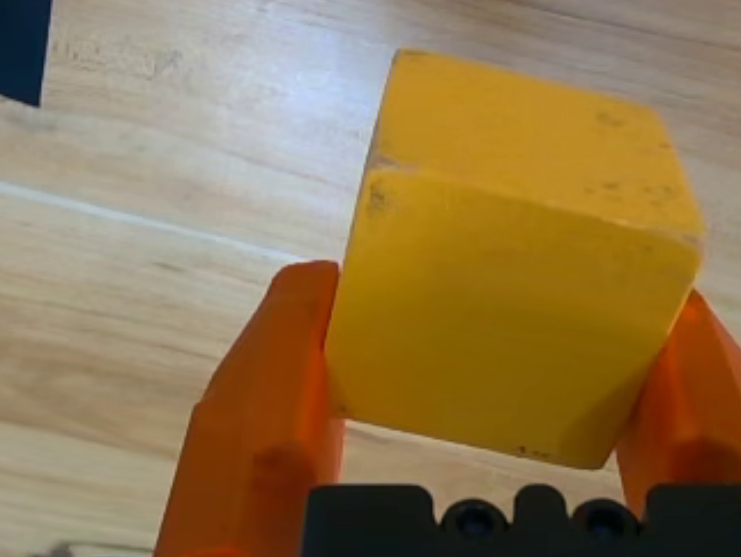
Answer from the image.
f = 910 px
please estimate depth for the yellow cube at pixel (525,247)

about 11.1 centimetres

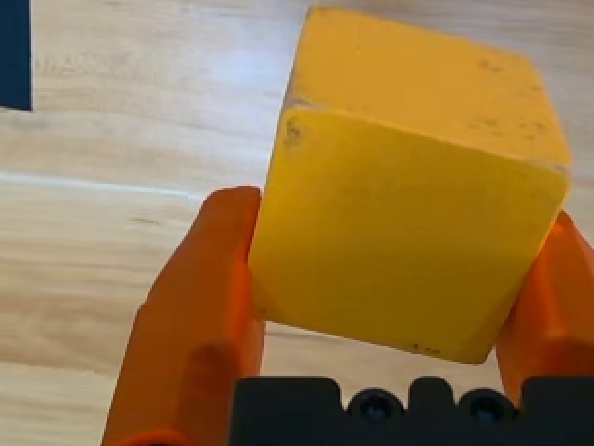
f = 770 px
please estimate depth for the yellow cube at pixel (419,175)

about 11.1 centimetres

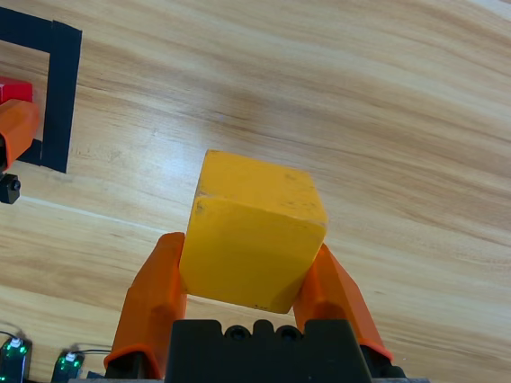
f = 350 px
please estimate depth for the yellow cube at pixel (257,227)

about 11.0 centimetres

